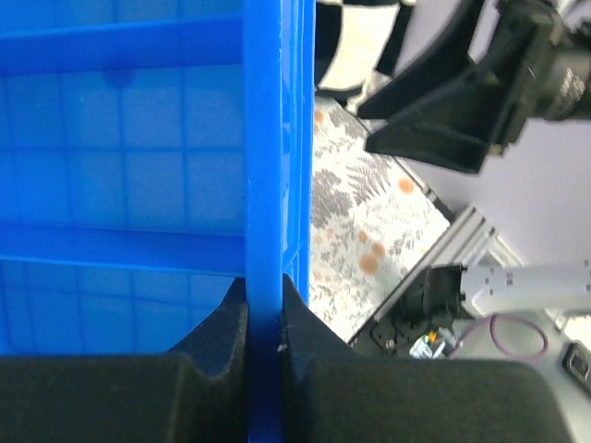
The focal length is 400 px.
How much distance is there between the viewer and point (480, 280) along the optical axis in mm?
587

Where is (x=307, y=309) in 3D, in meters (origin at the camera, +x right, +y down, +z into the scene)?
(0.003, 0.023, 0.102)

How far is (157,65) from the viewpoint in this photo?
0.567 ft

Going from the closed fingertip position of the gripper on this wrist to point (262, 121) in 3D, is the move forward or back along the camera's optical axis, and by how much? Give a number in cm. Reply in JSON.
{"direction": "back", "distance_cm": 5.3}

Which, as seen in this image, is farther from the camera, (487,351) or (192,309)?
(487,351)

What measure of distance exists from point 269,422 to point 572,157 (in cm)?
81.5

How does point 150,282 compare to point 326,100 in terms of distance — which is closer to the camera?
point 150,282

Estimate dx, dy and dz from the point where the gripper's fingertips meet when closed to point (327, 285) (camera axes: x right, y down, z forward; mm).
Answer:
(65, 92, 548)

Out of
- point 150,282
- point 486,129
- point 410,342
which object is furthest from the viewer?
point 410,342

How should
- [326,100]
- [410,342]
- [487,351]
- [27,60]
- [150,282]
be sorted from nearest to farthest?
[27,60], [150,282], [410,342], [487,351], [326,100]

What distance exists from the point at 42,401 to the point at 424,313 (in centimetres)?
66.5

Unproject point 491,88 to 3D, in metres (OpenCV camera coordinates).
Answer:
(0.122, -0.083, 0.254)

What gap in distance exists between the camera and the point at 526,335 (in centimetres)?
81.4

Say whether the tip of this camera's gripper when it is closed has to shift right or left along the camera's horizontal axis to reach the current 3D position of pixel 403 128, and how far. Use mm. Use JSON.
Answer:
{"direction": "right", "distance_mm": 86}

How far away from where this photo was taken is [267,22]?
90mm

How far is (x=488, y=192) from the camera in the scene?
0.870 meters

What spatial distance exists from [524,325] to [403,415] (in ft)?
3.062

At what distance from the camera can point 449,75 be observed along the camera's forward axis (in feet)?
1.038

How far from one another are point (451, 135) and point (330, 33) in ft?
1.584

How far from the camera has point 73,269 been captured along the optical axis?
209 mm

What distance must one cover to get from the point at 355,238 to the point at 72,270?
0.599 meters

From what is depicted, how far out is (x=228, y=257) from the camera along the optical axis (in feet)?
0.503

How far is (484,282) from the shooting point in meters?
0.580

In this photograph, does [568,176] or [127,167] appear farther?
[568,176]

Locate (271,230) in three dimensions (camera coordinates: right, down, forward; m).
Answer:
(-0.007, 0.002, 0.103)

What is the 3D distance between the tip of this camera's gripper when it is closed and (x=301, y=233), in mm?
35

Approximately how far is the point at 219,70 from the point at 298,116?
0.044 metres
